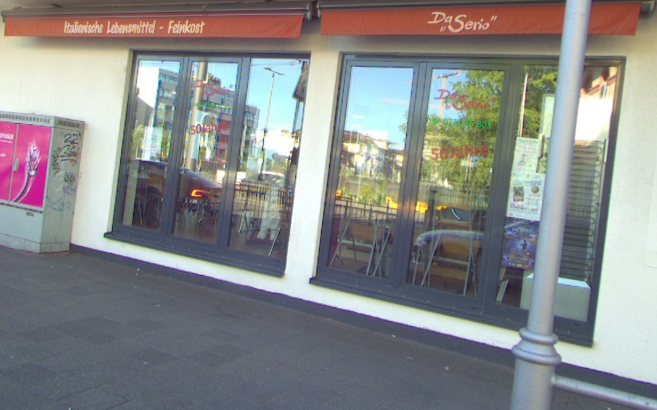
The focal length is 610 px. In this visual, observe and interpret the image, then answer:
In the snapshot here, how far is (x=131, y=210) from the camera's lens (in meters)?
8.02

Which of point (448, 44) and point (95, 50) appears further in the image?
point (95, 50)

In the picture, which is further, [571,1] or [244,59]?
[244,59]

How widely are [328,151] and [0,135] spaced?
15.4ft

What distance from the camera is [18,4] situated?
828 cm

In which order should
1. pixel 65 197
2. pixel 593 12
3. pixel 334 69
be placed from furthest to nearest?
pixel 65 197
pixel 334 69
pixel 593 12

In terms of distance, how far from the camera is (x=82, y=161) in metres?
7.94

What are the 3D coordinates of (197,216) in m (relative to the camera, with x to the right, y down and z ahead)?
(-2.74, 0.23, 12.53)

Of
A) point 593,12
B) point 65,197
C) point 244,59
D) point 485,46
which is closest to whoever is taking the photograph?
point 593,12

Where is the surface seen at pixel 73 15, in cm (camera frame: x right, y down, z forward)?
(-328, -234, 750)

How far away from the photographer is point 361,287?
6.33m

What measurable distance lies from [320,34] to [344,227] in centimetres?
207

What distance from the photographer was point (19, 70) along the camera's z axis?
8.56 m

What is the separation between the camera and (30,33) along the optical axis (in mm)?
7897

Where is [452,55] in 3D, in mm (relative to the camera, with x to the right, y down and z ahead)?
(1183, -1402, 5939)

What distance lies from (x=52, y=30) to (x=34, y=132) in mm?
1341

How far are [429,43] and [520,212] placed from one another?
5.84 feet

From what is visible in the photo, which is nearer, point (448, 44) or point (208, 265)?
point (448, 44)

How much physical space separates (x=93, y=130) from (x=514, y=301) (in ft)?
18.4

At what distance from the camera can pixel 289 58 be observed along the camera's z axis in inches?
264

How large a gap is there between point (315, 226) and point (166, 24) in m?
2.89

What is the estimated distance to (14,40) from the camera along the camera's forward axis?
340 inches

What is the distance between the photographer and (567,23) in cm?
203
